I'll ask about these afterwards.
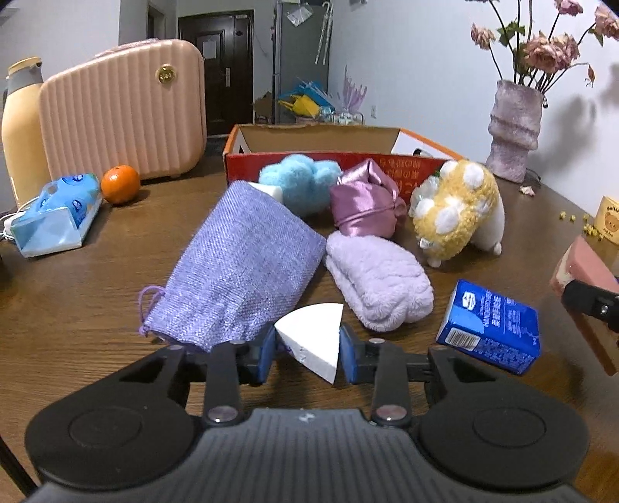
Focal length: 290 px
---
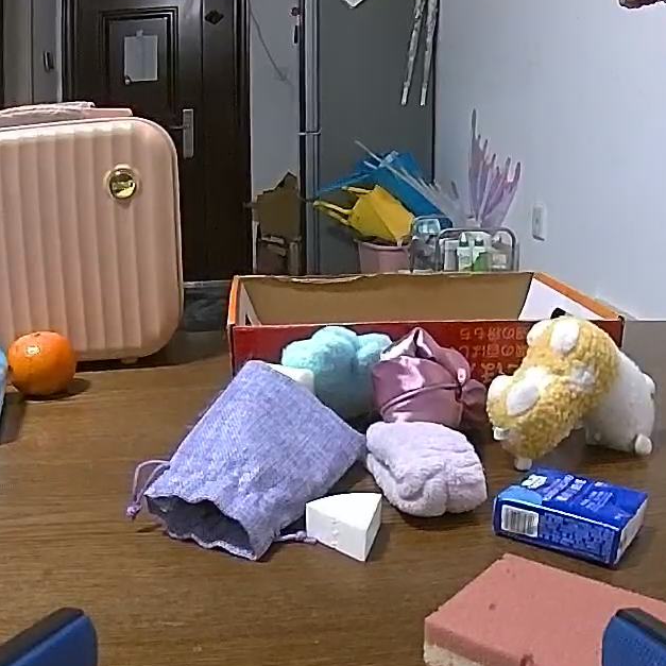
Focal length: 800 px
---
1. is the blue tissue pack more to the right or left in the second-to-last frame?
Right.
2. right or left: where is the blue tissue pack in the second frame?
Right.
